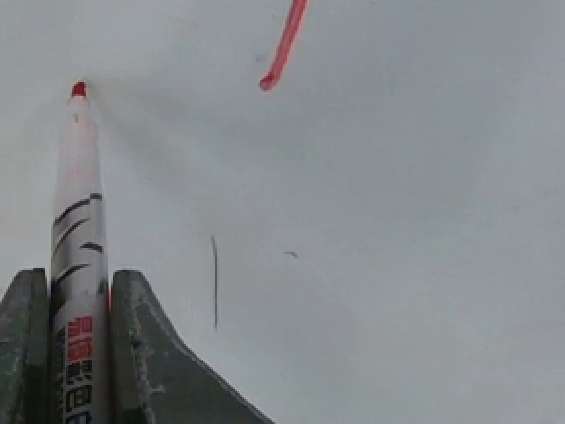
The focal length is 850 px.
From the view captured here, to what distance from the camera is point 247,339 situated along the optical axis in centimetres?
23.5

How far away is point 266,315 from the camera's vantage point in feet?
0.751

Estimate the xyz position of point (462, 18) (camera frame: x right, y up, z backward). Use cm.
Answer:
(3.3, 3.7, -16.9)

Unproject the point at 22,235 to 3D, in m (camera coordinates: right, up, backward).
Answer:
(-0.069, -0.006, -0.218)

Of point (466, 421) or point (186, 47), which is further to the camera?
point (466, 421)

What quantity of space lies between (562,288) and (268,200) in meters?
0.070

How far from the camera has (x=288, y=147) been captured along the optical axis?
193mm

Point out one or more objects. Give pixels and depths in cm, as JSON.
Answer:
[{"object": "red marker", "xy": [75, 206], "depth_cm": 15.2}]

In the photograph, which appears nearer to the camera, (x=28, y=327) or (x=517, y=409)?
(x=28, y=327)

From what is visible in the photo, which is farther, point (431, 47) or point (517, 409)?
point (517, 409)

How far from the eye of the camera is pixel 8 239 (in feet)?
0.719

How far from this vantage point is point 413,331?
0.226 metres

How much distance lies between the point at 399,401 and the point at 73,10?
14.0cm

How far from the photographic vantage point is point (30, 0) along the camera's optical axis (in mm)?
172

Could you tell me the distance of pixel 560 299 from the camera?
214mm

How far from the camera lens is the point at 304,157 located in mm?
194

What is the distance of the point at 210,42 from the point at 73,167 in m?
0.040

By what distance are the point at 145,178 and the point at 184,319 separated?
0.049m
